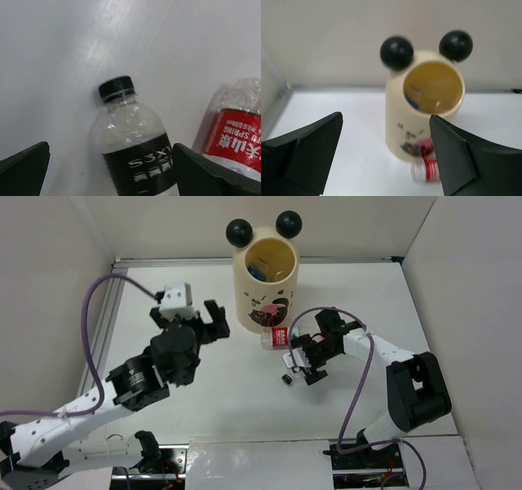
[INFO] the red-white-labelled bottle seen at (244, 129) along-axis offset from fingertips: 42 millimeters
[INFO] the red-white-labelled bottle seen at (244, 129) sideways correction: 126 millimeters to the right
